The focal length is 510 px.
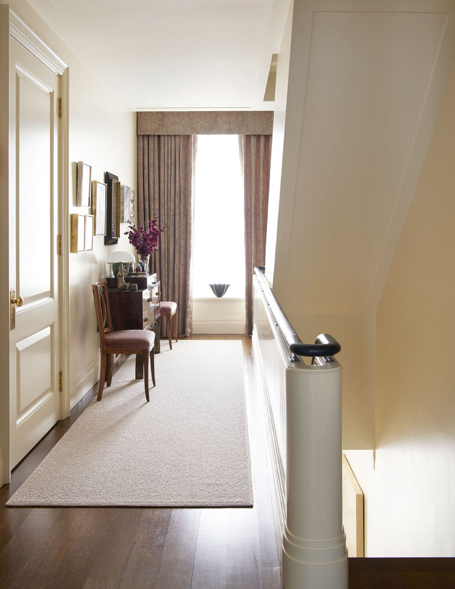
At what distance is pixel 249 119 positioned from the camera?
641cm

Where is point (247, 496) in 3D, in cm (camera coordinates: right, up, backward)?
(10, -102, -258)

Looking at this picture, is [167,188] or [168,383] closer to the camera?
[168,383]

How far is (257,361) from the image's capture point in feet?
15.8

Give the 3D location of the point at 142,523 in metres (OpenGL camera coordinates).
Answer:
(-0.39, -1.05, -2.34)

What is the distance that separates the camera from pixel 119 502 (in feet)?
8.25

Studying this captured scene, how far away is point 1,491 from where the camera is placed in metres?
2.66

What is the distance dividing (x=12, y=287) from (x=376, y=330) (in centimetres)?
275

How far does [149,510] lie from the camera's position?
2459mm

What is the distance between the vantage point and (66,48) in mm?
3789

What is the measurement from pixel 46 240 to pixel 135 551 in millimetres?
2042

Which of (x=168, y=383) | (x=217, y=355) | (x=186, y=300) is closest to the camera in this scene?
(x=168, y=383)

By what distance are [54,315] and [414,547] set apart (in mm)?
2799

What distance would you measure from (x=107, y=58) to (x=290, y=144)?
193 centimetres

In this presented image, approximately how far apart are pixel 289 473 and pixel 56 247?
8.15 feet

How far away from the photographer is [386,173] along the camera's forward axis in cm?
326

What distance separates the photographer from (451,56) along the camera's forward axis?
2773mm

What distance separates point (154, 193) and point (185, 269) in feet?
3.45

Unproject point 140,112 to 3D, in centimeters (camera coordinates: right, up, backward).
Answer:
(-109, 228, -641)

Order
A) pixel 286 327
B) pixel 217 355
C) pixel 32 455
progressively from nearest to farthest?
pixel 286 327
pixel 32 455
pixel 217 355

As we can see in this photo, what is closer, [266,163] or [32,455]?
[32,455]

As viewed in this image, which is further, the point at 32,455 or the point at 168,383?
the point at 168,383

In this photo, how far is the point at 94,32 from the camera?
3611 mm
